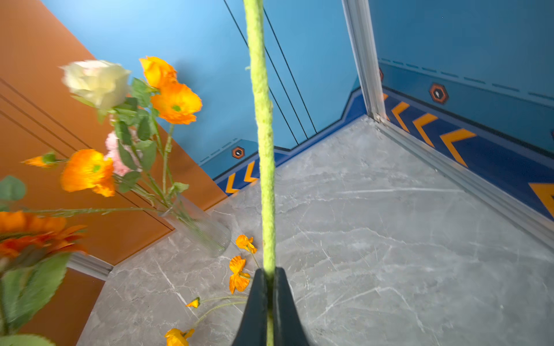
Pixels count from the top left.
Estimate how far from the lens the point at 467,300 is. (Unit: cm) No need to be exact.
27 cm.

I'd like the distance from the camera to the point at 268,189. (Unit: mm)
85 mm.

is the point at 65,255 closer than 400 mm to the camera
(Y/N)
Y.

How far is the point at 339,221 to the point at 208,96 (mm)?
459 mm.

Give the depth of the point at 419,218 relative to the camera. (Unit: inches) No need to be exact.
14 in.

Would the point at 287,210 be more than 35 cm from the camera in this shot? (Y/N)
Y.

